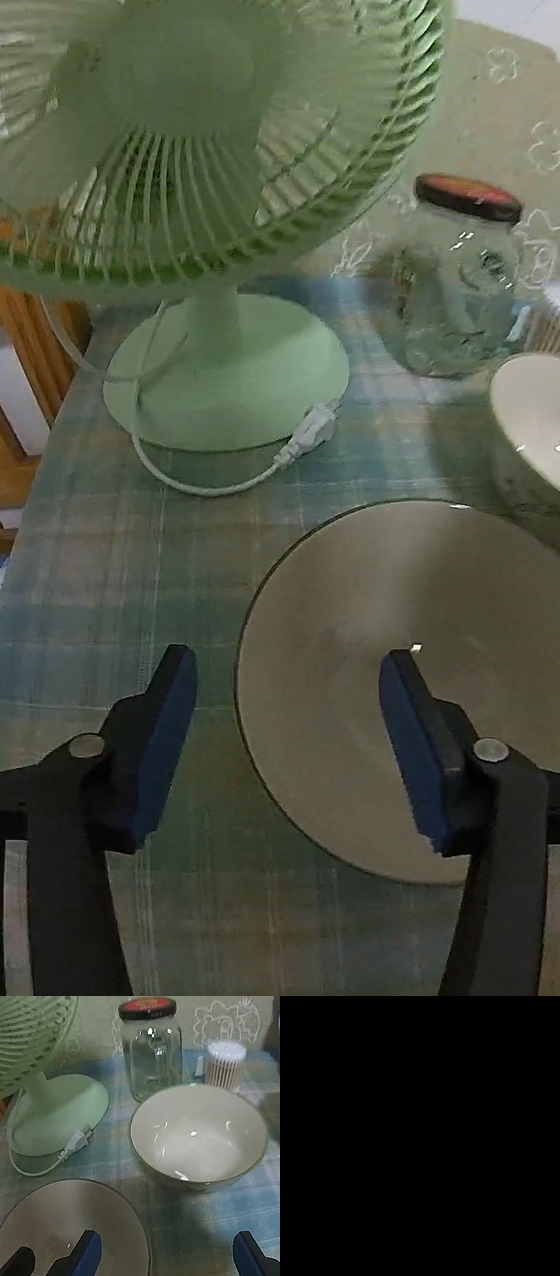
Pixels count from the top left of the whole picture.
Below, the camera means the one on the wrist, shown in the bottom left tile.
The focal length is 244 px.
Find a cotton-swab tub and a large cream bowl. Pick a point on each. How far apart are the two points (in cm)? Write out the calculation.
Cotton-swab tub: pixel (226, 1064), depth ≈ 29.2 cm
Large cream bowl: pixel (198, 1139), depth ≈ 25.5 cm
Difference in the image plane ≈ 11.6 cm
Depth difference = 29.2 − 25.5 = 3.7 cm
Straight-line distance = √(difference in the image plane² + depth difference²) = √(11.6² + 3.7²) = 12.2 cm
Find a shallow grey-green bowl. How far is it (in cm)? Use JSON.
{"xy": [70, 1218], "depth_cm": 18.4}
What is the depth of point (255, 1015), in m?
0.35
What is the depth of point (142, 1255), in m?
0.15
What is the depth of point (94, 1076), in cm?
38.0
